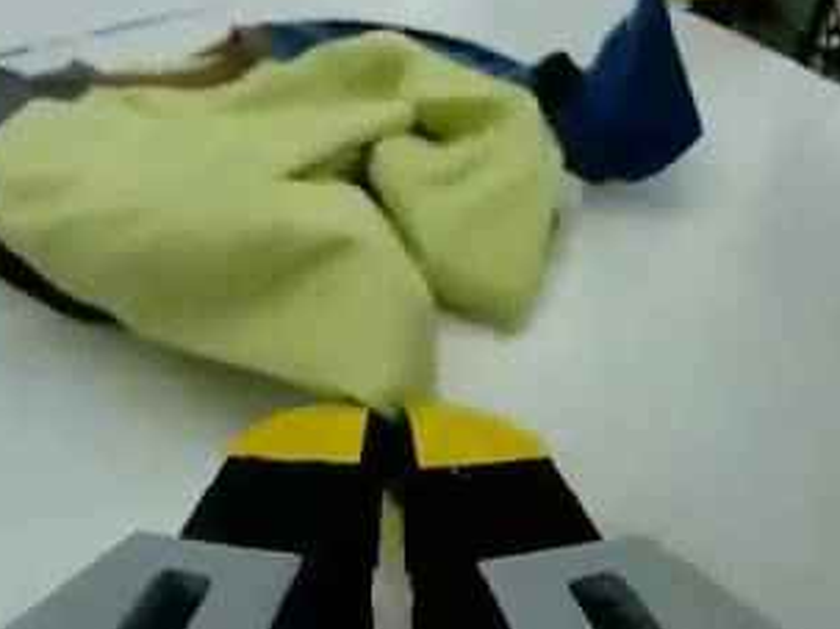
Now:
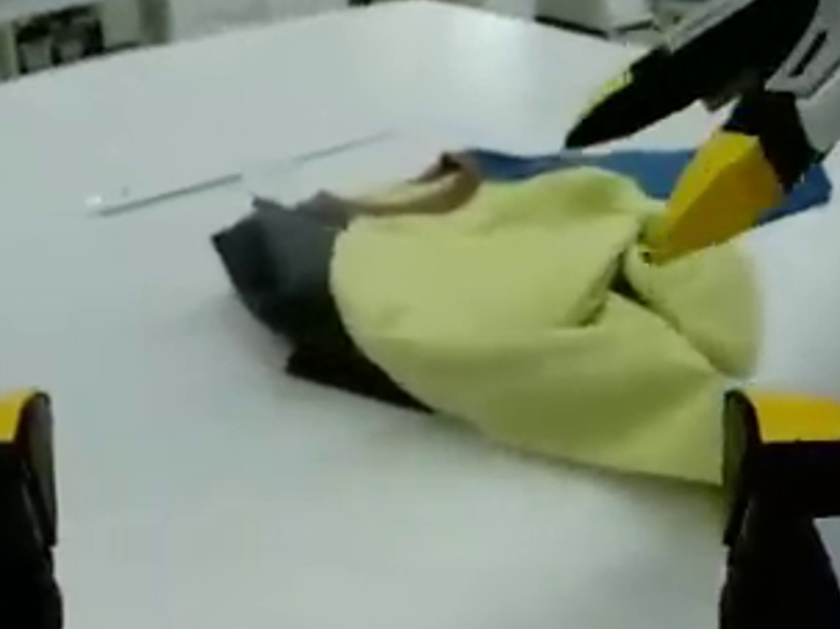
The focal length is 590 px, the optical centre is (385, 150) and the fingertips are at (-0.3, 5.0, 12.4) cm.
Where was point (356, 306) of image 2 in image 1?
[5, 184]
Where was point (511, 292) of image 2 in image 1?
[197, 176]
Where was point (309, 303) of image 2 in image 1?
out of view
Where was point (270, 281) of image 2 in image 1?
out of view
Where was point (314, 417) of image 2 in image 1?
out of view
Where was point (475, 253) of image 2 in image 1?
[195, 131]
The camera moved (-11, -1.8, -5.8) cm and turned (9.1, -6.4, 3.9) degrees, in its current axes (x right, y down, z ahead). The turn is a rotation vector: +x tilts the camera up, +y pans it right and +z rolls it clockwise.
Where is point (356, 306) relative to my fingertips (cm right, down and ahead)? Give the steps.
Match in image 1: (5, 184)
Lens distortion: too large to triangulate
Estimated depth ≈ 25.1 cm
Right of the camera ≈ -1.3 cm
Down from the camera ≈ 6.8 cm
From the fingertips = (right, down, depth) - fingertips = (-1.3, 6.8, 25.1) - (-0.3, 5.0, 12.4) = (-1.0, 1.8, 12.7) cm
Would the fingertips close on that exact spot? no
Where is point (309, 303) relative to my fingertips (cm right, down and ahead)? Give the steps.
Match in image 1: out of view, so can't triangulate
Estimated depth ≈ 26.1 cm
Right of the camera ≈ -3.5 cm
Down from the camera ≈ 7.0 cm
From the fingertips = (right, down, depth) - fingertips = (-3.5, 7.0, 26.1) - (-0.3, 5.0, 12.4) = (-3.2, 2.0, 13.7) cm
Would the fingertips close on that exact spot? no
